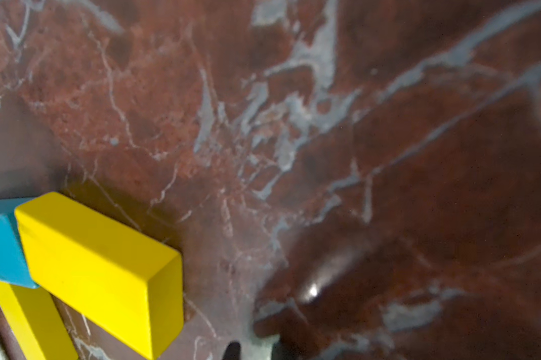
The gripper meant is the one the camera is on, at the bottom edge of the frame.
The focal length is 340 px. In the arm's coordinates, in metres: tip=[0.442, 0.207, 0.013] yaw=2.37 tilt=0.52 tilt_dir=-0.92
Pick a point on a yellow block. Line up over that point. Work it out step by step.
Yellow block: pixel (96, 271)
Going straight down, the gripper lands at: (263, 345)
Offset right in the picture ≈ -0.048 m
Offset up in the picture ≈ 0.016 m
Picture right, in the arm's axes = (cos(yaw), sin(yaw)) = (cos(2.37), sin(2.37)) = (-0.717, 0.697)
Picture up, in the arm's axes = (-sin(yaw), cos(yaw)) = (-0.697, -0.717)
Move = offset right * picture right + offset up * picture up = -0.048 * (-0.717, 0.697) + 0.016 * (-0.697, -0.717) = (0.023, -0.045) m
Goal = tip + move = (0.442, 0.207) + (0.023, -0.045) = (0.465, 0.162) m
Distance to move = sqrt(0.023^2 + (-0.045)^2) = 0.051 m
Already lined up (within 0.02 m)? 0.051 >= 0.02, so no
